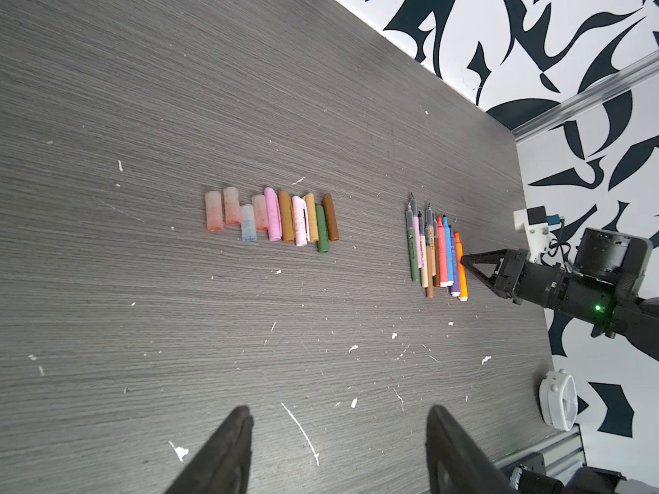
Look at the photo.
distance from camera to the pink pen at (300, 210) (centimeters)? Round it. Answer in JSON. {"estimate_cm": 37}
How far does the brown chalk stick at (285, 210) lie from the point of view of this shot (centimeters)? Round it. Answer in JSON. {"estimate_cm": 36}
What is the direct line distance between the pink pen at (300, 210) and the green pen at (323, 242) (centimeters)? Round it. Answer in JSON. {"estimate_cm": 5}
